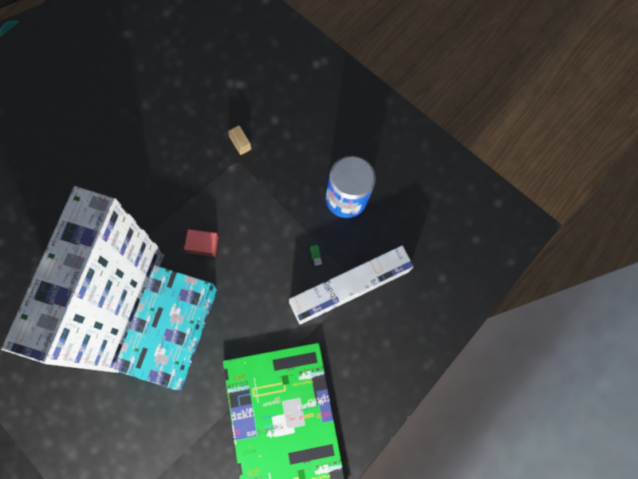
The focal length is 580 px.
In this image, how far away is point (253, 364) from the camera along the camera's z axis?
93.2 cm

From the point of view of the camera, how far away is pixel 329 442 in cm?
90.7

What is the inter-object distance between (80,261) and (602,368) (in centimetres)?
69.7

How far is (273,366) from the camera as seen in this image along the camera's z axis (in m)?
0.93

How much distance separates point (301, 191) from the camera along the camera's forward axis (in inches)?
40.55

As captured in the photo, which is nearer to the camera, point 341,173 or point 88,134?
point 341,173

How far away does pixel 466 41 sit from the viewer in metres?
1.98

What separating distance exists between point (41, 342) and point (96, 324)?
0.12m

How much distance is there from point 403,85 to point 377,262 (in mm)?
1131

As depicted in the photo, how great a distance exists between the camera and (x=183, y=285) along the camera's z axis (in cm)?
91.3

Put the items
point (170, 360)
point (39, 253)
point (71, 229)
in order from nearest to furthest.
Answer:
point (71, 229)
point (170, 360)
point (39, 253)

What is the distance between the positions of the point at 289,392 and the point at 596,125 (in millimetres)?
1528

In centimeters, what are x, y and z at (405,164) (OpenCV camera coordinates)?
(15.8, -13.7, 105.4)

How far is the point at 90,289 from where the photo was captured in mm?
716

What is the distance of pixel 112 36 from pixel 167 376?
0.65 metres

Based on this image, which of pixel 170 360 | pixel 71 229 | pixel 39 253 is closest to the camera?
pixel 71 229

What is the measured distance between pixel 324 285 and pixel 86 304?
37.2 cm

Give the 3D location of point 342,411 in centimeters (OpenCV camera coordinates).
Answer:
(3.8, 27.8, 93.8)

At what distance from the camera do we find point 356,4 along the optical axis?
2.00 meters

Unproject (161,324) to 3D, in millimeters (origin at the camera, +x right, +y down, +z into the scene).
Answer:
(-244, 131, 896)

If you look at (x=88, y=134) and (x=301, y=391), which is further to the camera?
(x=88, y=134)

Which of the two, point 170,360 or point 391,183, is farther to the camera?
point 391,183

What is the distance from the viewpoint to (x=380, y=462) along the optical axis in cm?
152.3
